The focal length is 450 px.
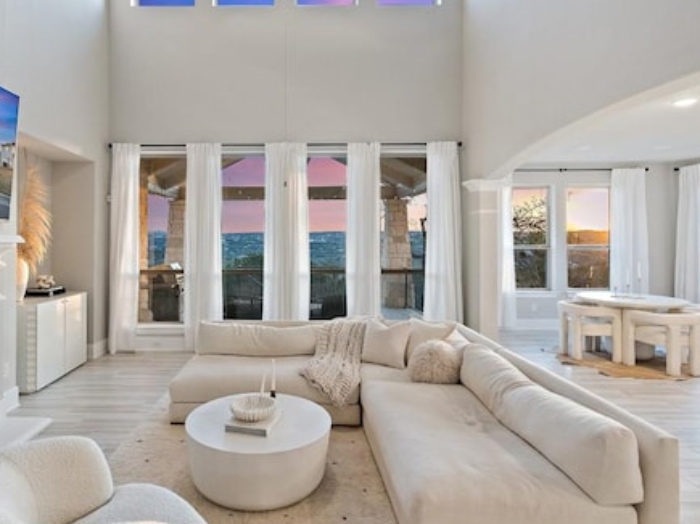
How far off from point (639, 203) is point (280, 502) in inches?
290

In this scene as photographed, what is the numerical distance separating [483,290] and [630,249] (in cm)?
334

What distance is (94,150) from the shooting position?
4979 millimetres

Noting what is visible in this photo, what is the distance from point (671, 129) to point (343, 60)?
12.2 feet

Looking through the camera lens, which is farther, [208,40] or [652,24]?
[208,40]

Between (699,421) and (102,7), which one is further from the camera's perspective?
(102,7)

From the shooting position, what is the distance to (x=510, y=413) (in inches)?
102

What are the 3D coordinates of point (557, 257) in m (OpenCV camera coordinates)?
(3.19, -0.08, 7.69)

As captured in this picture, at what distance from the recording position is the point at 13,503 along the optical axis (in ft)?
4.25

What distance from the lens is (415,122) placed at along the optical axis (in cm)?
595

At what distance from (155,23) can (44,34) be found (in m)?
1.89

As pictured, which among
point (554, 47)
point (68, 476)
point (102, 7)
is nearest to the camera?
point (68, 476)

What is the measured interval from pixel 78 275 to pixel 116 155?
62.6 inches

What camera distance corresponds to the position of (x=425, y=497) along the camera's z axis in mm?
1907

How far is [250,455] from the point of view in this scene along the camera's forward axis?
2.17m

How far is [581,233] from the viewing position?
25.6 ft

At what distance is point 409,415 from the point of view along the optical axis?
8.88ft

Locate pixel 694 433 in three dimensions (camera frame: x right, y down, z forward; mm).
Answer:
(2473, 1244, 3788)

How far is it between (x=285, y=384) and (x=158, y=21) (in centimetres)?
494

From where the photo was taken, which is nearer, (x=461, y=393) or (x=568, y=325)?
(x=461, y=393)

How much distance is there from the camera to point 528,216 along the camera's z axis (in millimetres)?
7697

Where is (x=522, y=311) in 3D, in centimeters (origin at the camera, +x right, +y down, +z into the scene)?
(262, 75, 759)

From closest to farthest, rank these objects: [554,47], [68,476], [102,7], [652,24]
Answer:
[68,476] < [652,24] < [554,47] < [102,7]
